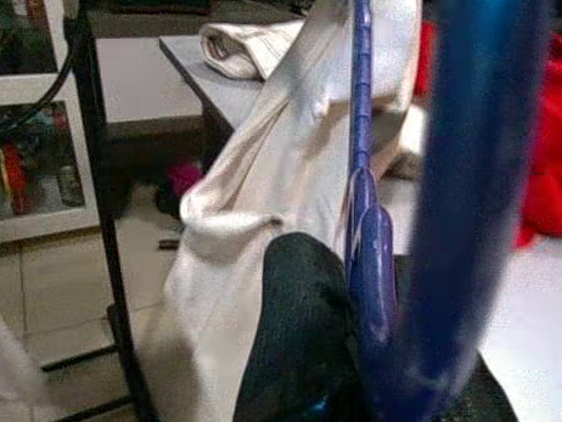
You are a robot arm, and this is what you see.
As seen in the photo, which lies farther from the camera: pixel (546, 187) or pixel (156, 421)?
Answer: pixel (156, 421)
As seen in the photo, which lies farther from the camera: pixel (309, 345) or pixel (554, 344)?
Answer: pixel (554, 344)
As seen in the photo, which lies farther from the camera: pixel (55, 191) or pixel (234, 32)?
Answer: pixel (55, 191)
